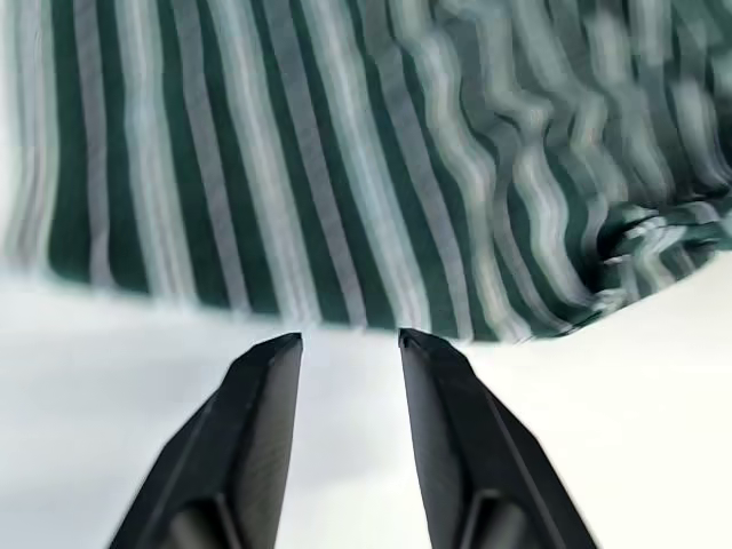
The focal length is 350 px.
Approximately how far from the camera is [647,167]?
0.603ft

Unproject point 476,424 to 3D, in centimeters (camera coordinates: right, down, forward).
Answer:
(2.0, 2.2, 6.2)

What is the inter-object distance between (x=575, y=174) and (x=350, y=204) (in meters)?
0.115

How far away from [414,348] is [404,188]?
0.085 m

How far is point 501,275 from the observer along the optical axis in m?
0.155

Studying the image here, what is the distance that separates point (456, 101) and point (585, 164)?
73mm

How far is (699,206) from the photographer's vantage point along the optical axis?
0.565ft

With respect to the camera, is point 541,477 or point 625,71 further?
point 625,71

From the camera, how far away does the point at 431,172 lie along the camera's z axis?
0.491ft

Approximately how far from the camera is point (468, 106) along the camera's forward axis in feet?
0.524

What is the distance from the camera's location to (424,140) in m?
0.151

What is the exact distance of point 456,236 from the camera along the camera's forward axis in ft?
0.489

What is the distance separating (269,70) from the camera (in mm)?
138

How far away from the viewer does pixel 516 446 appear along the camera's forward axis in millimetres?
60

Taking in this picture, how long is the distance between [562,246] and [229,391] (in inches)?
6.21

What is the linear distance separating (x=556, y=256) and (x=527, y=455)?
0.420 ft

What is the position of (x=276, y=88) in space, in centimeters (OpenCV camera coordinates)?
(-3.4, -8.3, 13.8)

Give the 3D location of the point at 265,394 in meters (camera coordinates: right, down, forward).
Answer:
(-0.019, 0.019, 0.068)
